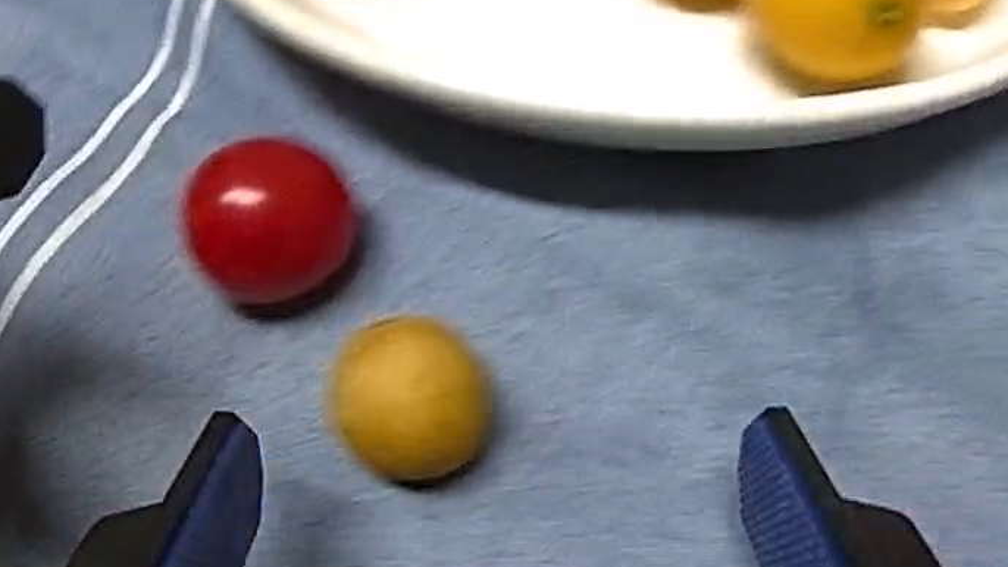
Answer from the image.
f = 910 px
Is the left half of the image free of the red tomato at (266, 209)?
No
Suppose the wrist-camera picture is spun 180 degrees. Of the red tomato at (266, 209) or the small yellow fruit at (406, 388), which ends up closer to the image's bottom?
The red tomato
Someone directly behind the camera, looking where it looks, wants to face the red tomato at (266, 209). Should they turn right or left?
Left
